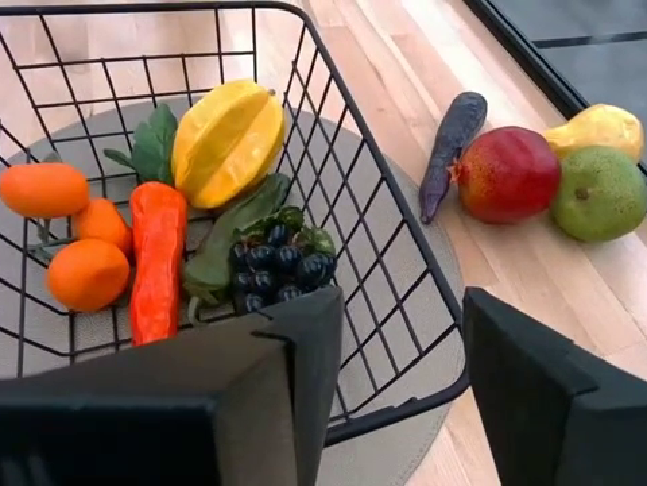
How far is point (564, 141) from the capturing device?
38.9 centimetres

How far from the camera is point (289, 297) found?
26.4 cm

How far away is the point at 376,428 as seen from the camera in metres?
0.170

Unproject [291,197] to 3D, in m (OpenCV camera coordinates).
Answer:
(-0.024, -0.036, 0.350)

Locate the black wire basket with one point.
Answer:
[368,203]

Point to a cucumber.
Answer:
(236, 230)

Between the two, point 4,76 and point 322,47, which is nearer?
point 322,47

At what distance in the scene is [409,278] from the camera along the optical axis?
319mm

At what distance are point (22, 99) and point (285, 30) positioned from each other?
267 millimetres

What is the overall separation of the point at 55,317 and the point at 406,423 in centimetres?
22.9

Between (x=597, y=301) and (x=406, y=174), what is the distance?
0.190 metres

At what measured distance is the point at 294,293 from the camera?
0.267 meters

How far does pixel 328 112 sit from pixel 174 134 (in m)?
0.157

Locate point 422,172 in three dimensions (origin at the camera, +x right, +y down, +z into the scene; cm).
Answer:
(9.1, -6.5, 39.6)

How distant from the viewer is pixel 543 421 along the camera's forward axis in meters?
0.065

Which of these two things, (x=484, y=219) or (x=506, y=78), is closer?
(x=484, y=219)

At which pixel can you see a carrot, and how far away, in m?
(155, 257), 0.282 m

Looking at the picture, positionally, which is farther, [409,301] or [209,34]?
[209,34]

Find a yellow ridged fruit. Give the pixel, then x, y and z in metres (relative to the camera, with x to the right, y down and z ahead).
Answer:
[231, 139], at (-0.062, -0.070, 0.302)

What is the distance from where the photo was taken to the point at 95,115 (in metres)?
0.385

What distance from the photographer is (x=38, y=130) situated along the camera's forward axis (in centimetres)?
37.2
